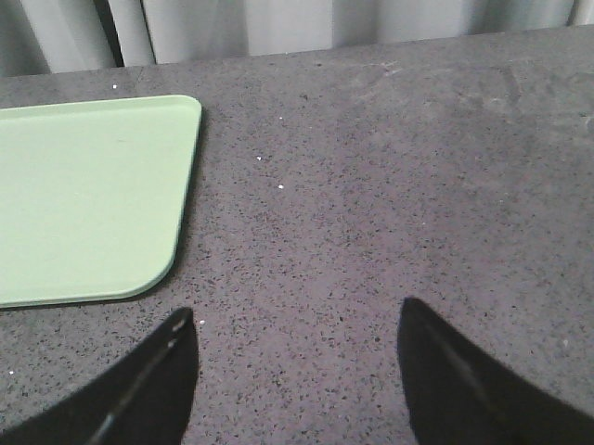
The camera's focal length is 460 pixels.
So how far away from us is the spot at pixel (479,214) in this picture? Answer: Close to 36.2 centimetres.
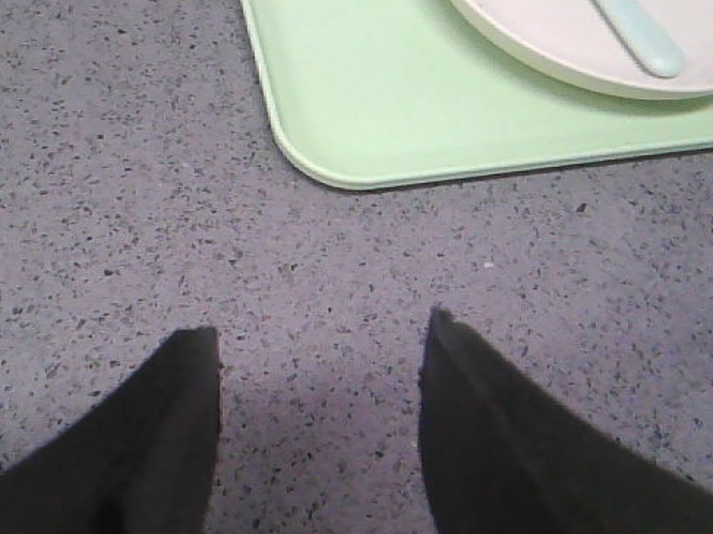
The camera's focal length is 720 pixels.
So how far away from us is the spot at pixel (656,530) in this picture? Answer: Close to 6.7 centimetres.
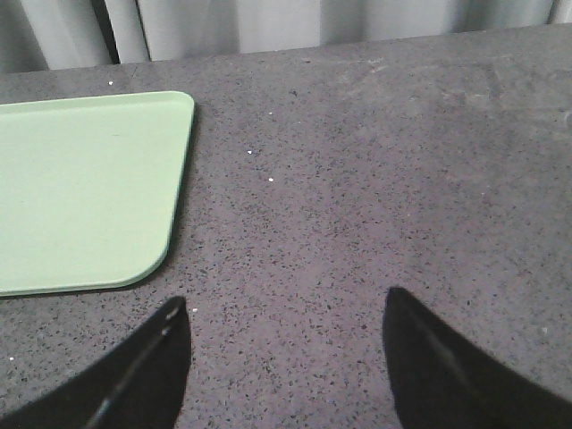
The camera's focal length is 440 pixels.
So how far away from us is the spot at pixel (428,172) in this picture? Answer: Close to 39.4 centimetres.
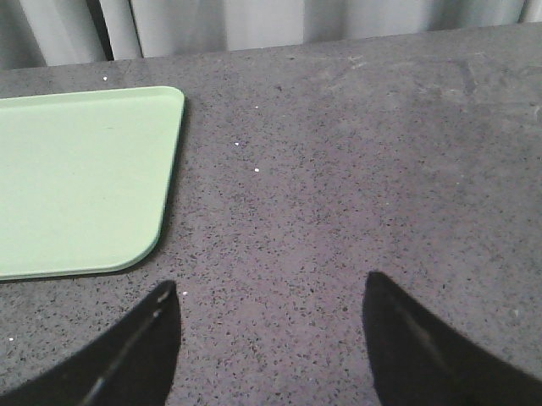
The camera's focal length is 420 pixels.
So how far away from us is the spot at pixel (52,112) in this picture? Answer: Close to 49.7 centimetres.
